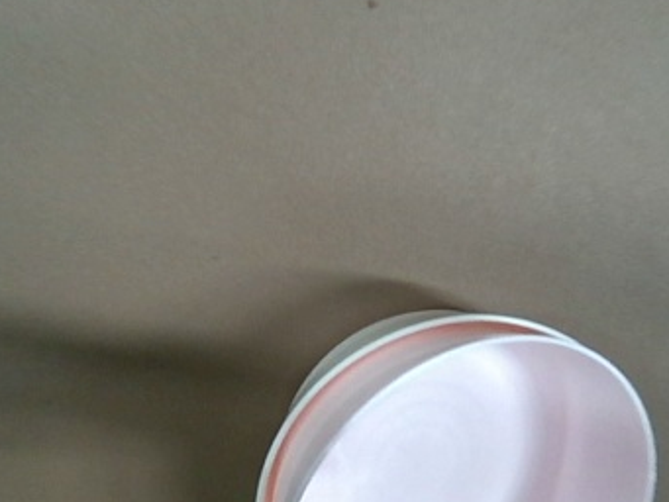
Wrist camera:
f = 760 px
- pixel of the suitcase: Not in view.
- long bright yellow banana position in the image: Not in this picture.
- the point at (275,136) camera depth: 22.1 centimetres.
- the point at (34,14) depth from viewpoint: 20.7 centimetres.
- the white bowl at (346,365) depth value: 20.8 centimetres.
